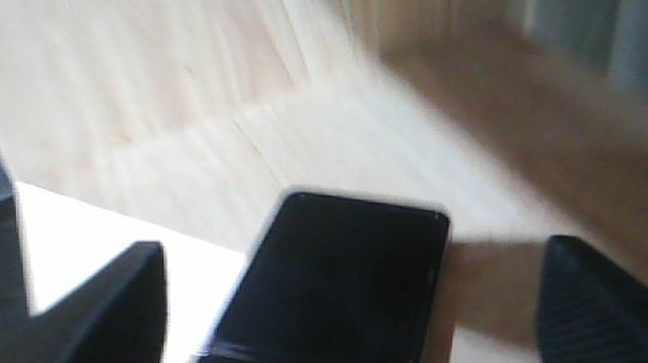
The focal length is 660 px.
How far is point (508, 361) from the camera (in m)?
0.24
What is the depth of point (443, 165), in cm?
33.2
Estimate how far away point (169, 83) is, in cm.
33.8
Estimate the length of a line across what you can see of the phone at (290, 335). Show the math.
Real size ≈ 7.8 cm
Edges: (220, 321), (419, 362)
Size in the image = √((419 - 220)² + (362 - 321)²) = 203 px
